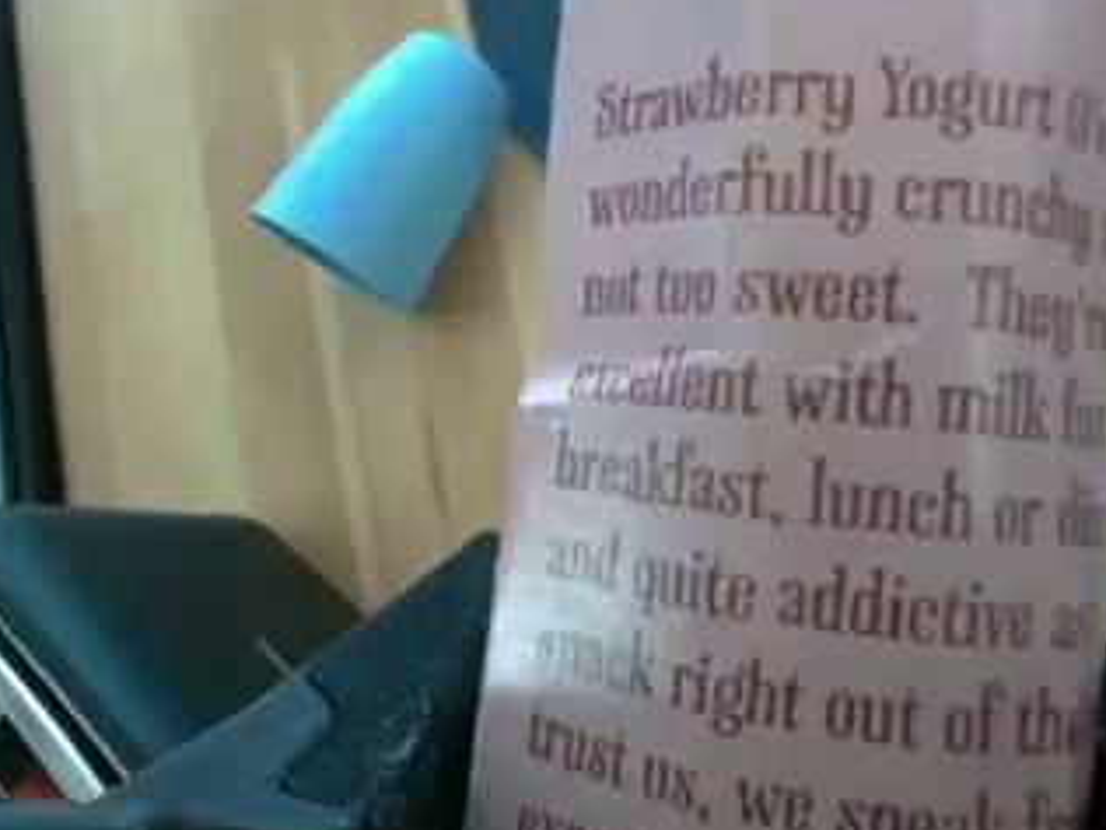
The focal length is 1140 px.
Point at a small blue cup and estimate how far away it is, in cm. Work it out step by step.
Location: (369, 201)
Edge pixels: (331, 116), (468, 208)
Apparent size = sqrt((468 - 331)^2 + (208 - 116)^2) = 165 px
Actual size: about 6.5 cm
Distance from the camera = focal length * actual size / apparent size = 1140 * 6.5 / 165 = 44.9 cm
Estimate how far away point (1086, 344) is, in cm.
7.2
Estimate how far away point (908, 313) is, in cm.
6.8
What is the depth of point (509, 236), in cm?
49.8
